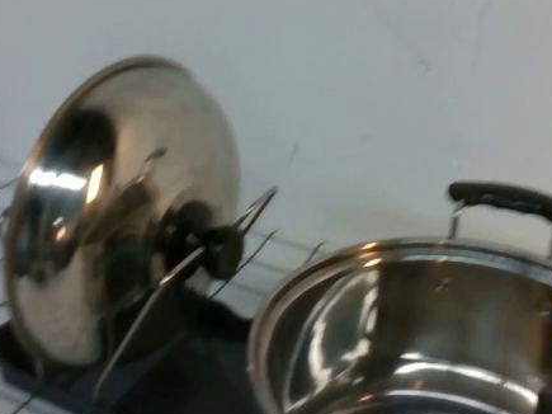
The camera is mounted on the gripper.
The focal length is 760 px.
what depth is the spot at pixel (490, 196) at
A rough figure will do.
Maybe 0.51 m.

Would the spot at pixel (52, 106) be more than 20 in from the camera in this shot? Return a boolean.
true

